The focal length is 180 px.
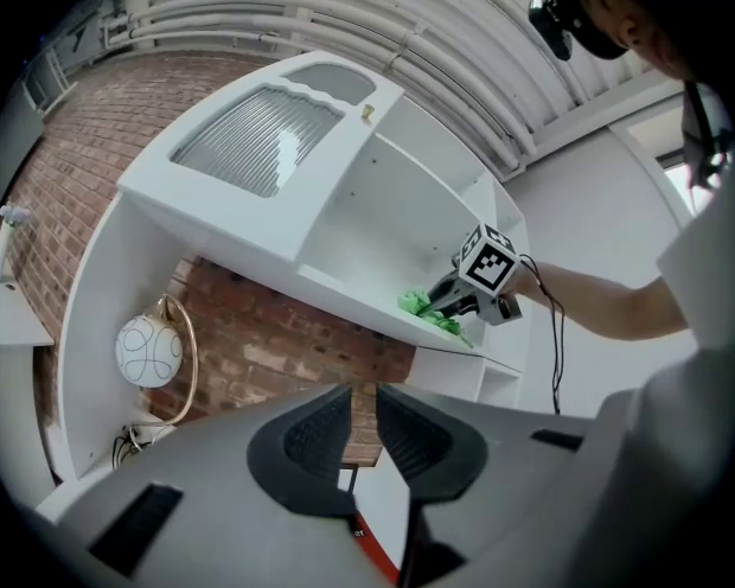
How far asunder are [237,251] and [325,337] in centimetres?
35.9

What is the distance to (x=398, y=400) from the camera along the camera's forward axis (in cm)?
8.8

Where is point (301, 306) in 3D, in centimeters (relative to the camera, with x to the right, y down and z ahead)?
(-18.8, 3.6, 49.1)

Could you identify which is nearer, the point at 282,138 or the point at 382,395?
the point at 382,395

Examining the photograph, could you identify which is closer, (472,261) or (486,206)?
(472,261)

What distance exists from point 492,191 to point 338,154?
1.846 ft

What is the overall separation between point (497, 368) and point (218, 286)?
760 mm

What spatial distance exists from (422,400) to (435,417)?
0.65 inches

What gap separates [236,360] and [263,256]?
1.254 ft

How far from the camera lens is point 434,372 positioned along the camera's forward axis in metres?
0.444

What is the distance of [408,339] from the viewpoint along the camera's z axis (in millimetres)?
456

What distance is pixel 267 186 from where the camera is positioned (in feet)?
0.608

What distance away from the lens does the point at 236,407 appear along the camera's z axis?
37.3 cm

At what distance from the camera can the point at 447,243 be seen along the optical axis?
53.9cm

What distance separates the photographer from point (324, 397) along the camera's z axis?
0.276 feet

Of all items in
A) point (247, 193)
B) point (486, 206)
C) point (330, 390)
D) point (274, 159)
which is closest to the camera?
point (330, 390)

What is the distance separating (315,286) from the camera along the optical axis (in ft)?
0.771

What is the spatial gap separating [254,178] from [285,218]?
79mm

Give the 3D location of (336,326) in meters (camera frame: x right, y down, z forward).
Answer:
(-0.094, 0.098, 0.526)

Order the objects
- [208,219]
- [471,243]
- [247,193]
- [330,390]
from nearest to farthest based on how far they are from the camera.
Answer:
[330,390]
[208,219]
[247,193]
[471,243]

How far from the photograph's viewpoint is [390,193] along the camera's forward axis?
1.409 feet

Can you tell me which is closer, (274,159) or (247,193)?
(247,193)

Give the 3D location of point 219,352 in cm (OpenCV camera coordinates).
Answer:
(-39.0, 15.6, 37.9)
